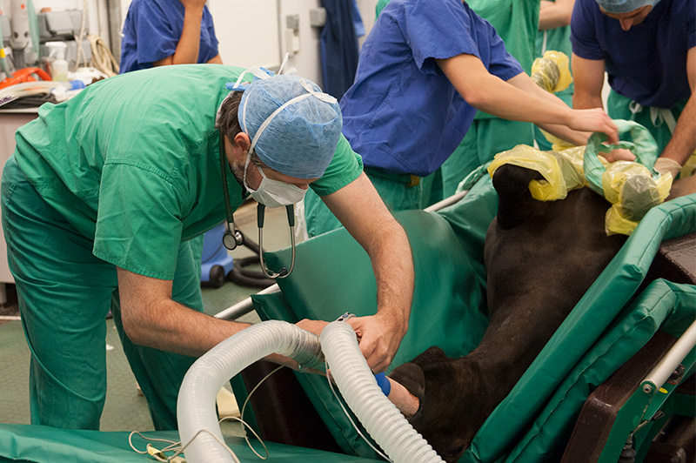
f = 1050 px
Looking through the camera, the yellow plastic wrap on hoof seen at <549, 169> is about 277.0 centimeters away.
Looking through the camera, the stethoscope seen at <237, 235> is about 226.3 centimeters away.
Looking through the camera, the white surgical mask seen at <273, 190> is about 223.2 centimeters away.
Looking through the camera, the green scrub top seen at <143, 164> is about 210.1 centimeters away.
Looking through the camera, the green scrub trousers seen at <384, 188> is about 307.4 centimeters away.
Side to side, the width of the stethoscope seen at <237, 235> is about 16.8 centimeters.
